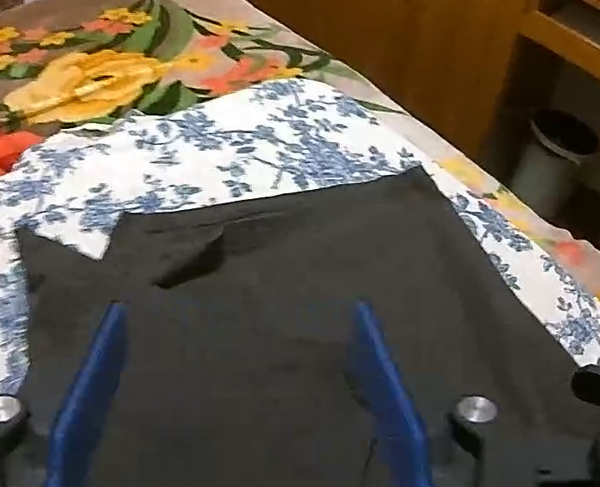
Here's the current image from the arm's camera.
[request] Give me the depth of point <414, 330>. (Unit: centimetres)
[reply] about 27.1 cm
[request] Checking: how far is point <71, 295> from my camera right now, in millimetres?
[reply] about 251 mm
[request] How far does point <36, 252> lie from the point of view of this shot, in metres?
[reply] about 0.273 m
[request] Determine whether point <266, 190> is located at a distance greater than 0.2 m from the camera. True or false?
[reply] true
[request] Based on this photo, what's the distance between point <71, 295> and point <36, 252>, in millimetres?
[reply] about 46 mm
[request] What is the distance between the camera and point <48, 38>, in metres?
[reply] about 0.970 m
